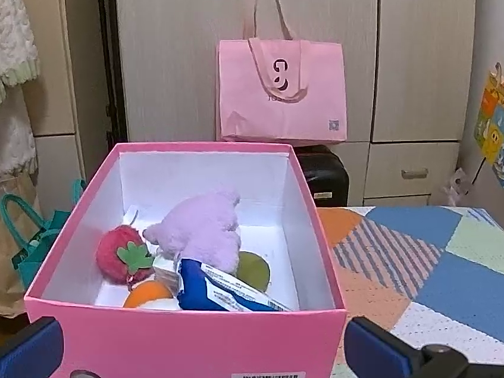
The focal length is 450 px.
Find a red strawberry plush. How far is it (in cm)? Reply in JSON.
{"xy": [122, 256], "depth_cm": 42.3}
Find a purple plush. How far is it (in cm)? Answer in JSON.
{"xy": [199, 230], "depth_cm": 39.4}
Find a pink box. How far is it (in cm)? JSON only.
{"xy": [179, 364], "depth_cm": 28.0}
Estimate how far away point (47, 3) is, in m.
1.10
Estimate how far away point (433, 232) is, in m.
0.53
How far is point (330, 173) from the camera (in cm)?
104.8
